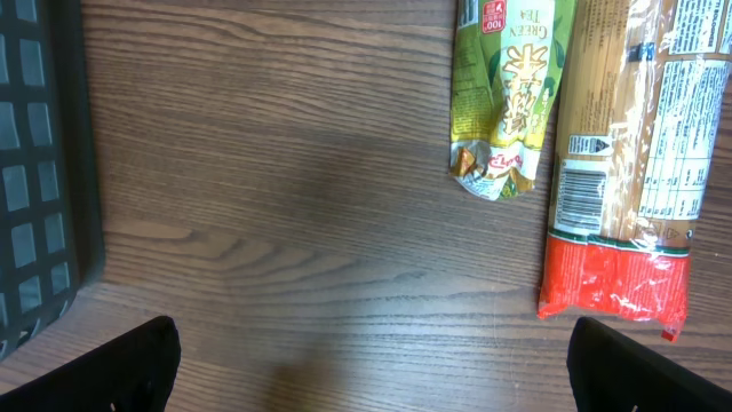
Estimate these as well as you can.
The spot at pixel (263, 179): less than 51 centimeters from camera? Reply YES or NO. YES
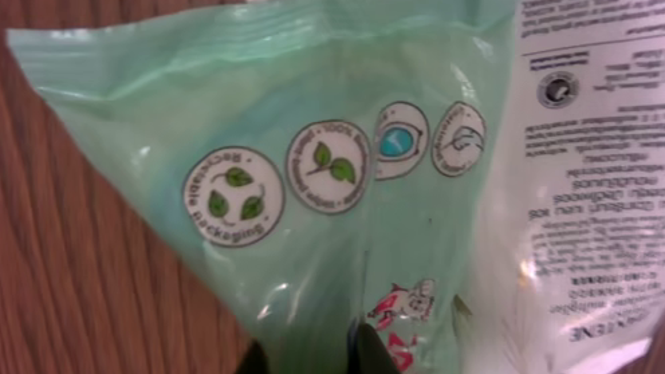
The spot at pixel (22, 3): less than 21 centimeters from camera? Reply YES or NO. YES
